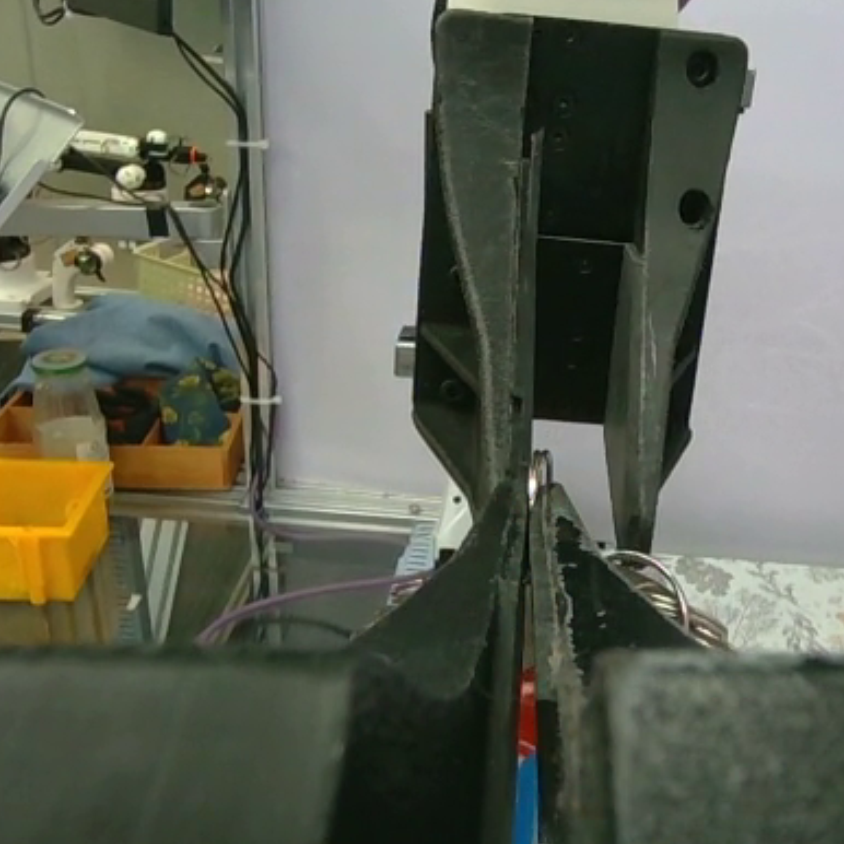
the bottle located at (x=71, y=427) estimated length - 0.103 m
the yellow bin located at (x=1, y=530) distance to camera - 0.696 m
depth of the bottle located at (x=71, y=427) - 0.813 m
